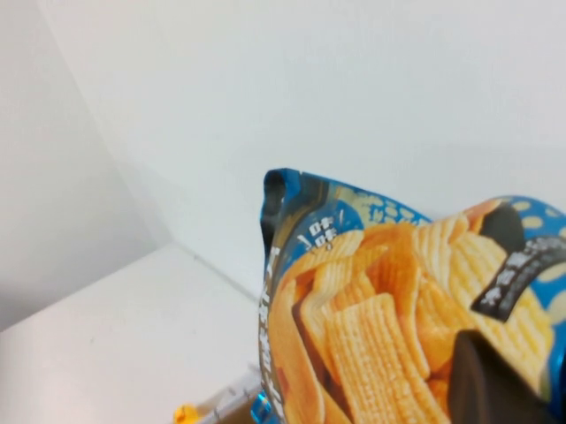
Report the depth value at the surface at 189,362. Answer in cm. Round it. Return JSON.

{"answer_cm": 77}

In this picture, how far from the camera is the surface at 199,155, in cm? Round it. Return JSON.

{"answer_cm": 69}

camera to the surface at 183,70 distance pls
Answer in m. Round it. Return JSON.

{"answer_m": 0.59}

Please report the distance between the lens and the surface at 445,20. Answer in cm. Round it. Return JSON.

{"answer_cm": 27}

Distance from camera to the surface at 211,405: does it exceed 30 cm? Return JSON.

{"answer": true}

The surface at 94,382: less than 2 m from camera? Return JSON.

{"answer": true}

